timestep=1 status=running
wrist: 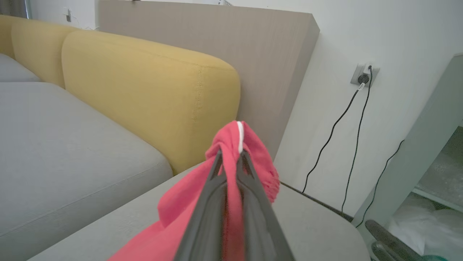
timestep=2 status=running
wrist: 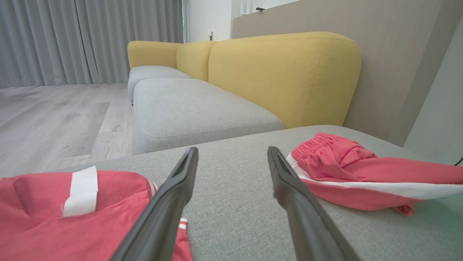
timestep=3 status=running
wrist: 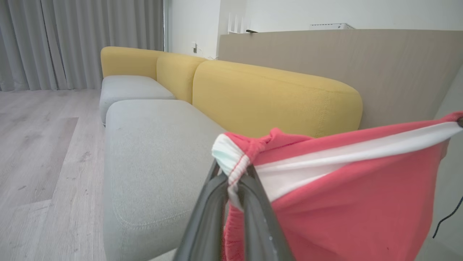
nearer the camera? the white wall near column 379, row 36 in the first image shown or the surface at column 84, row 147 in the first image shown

The surface at column 84, row 147 in the first image shown

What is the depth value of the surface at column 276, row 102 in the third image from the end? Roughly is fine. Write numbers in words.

Seven hundred forty-seven millimetres

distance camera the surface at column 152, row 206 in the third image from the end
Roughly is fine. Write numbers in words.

Three hundred seventy-nine millimetres

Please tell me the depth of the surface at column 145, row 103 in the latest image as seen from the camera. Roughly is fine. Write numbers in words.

One thousand one hundred thirty-four millimetres

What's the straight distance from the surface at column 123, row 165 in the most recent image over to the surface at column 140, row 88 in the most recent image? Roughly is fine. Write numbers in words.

One thousand two hundred five millimetres

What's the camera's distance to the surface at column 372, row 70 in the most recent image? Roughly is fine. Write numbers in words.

Six hundred eighty-seven millimetres

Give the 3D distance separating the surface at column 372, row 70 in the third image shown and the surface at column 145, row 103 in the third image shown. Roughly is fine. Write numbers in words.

One thousand two hundred six millimetres

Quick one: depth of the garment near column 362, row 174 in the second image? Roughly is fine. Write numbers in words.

Two hundred forty-eight millimetres

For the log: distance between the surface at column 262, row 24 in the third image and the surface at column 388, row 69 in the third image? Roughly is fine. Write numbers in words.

One thousand one hundred twenty-three millimetres

